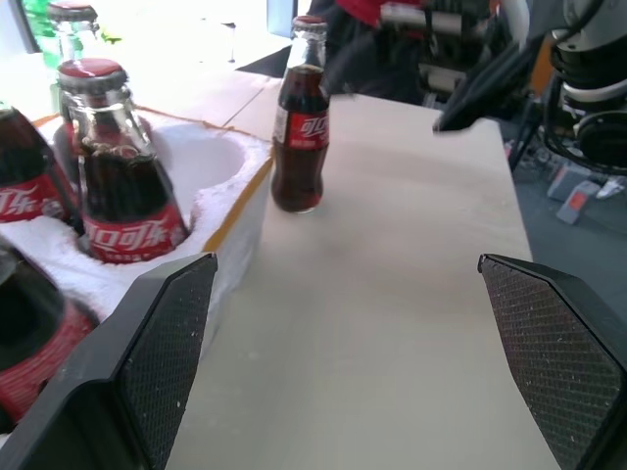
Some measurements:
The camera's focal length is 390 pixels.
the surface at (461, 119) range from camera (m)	0.215
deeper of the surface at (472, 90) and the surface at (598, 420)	surface at (472, 90)
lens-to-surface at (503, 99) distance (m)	0.211
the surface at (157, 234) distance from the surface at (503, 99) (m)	0.204
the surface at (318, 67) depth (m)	0.325
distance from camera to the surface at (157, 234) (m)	0.211
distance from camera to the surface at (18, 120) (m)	0.213
